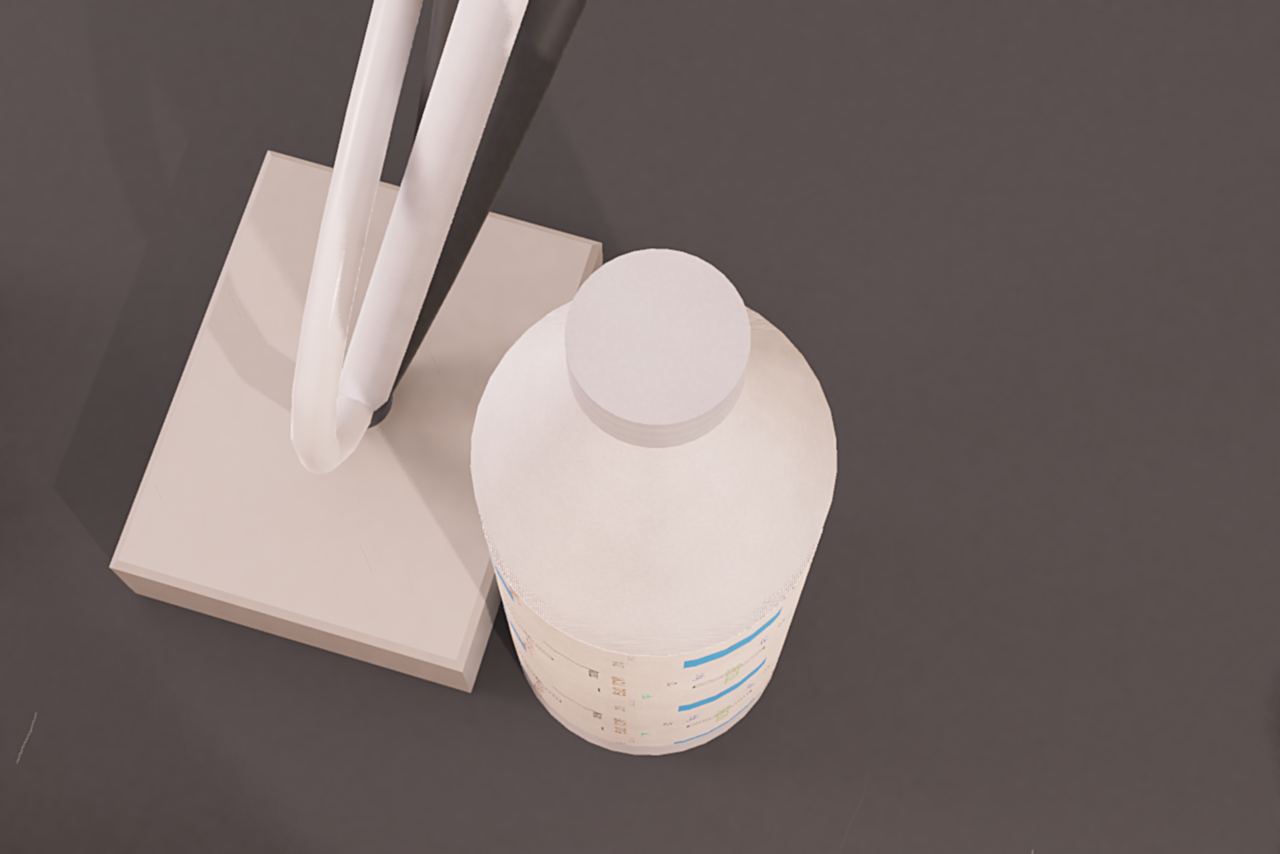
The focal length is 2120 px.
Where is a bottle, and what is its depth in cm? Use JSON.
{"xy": [652, 501], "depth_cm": 36.8}
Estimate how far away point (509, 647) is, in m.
0.55
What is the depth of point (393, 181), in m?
0.59
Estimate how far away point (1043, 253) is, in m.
0.58
